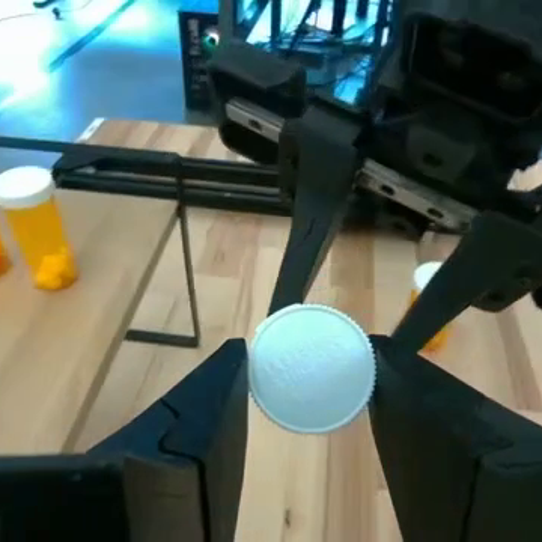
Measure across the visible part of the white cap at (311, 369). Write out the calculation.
Physical span ≈ 2.5 cm
Edges: (311, 304), (311, 432)
Span in pixels = 432 - 304 = 128 px
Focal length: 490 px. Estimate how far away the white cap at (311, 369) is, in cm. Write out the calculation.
Distance from the camera = focal length * physical span / span in pixels = 490 * 2.5 / 128 = 9.6 cm
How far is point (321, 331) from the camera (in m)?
0.097
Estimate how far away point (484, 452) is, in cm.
5.9
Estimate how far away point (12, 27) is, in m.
3.204
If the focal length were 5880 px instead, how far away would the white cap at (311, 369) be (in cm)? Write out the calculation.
Distance from the camera = focal length * physical span / span in pixels = 5880 * 2.5 / 128 = 114.8 cm
